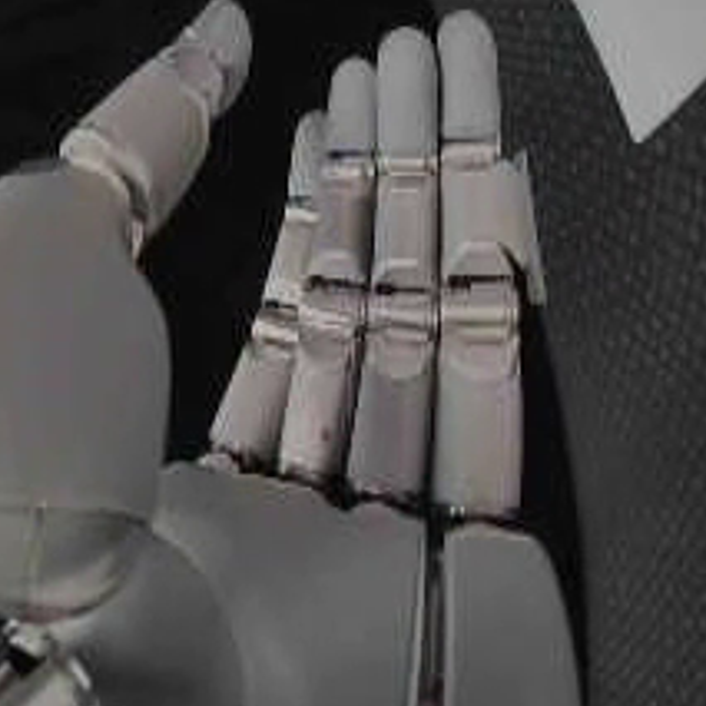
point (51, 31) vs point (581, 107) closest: point (581, 107)
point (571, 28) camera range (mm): 223
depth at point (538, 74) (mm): 267
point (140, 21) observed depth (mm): 693
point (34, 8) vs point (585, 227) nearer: point (585, 227)
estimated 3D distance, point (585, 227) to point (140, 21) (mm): 822
